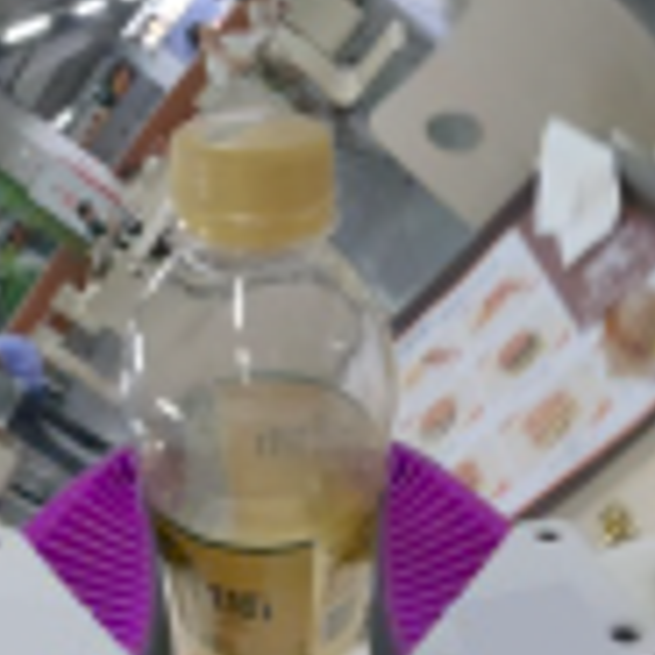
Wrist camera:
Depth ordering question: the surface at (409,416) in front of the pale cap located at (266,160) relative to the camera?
No.

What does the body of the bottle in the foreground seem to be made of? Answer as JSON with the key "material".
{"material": "clear plastic"}

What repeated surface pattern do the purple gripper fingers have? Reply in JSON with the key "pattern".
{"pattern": "parallel ridges"}

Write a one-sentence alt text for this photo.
A gripper with purple fingers holds a clear bottle, with a tray and a chair in the blurry background.

